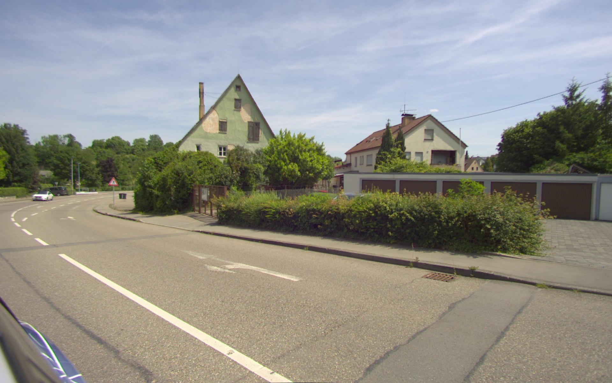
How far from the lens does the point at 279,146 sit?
26.0m

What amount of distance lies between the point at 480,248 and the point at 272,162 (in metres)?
20.3

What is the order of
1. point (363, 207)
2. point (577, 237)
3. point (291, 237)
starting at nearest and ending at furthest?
1. point (363, 207)
2. point (291, 237)
3. point (577, 237)

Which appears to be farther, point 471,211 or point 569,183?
point 569,183

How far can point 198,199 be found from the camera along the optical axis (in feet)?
65.5

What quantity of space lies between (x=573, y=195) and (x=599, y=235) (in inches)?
263

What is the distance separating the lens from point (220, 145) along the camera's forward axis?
31.2 metres

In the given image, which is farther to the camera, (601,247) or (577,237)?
(577,237)

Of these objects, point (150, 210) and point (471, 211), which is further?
point (150, 210)

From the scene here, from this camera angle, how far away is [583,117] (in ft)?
73.7

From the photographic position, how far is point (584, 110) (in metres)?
22.9

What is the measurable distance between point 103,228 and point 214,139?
692 inches

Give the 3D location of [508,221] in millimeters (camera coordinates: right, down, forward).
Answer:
(4270, 620, 6563)

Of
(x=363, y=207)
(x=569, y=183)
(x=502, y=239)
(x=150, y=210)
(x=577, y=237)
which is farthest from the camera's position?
(x=150, y=210)

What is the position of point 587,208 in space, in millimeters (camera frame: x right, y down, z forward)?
(15902, 985, 17654)

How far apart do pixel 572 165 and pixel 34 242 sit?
27503mm

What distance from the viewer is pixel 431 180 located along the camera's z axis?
68.2 feet

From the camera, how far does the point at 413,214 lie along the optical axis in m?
7.78

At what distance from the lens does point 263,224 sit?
477 inches

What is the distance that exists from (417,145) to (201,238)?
30715 millimetres

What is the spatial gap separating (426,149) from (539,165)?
14184 millimetres

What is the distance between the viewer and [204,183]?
20351mm

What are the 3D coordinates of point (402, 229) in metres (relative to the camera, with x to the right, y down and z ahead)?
(2.57, 0.95, 8.07)
